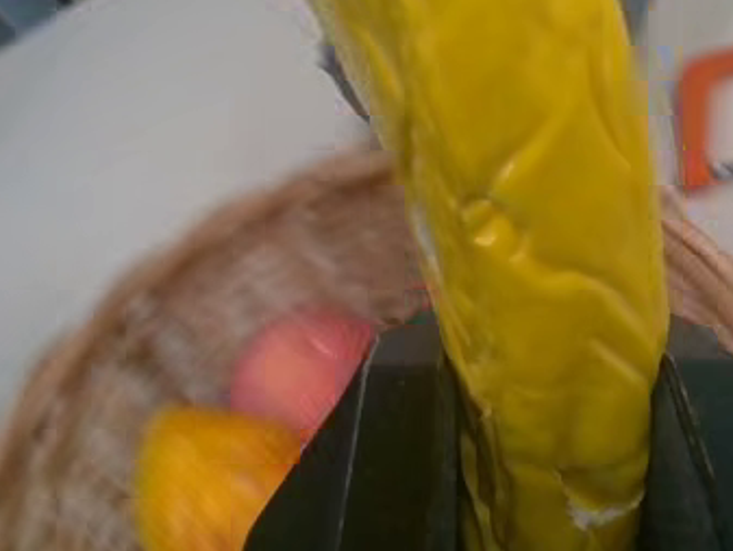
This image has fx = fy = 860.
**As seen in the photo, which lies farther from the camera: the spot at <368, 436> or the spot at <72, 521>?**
The spot at <72, 521> lies farther out.

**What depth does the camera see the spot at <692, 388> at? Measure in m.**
Roughly 0.067 meters from the viewpoint.

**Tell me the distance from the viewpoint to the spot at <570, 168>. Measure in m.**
Its depth is about 0.061 meters.

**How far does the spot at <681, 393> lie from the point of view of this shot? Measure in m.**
0.067 meters or so.

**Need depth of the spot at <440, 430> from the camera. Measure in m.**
I'd say 0.066 meters.

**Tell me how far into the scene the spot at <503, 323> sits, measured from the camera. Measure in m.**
Looks like 0.065 meters.

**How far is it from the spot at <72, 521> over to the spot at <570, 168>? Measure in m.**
Best guess: 0.196 meters.

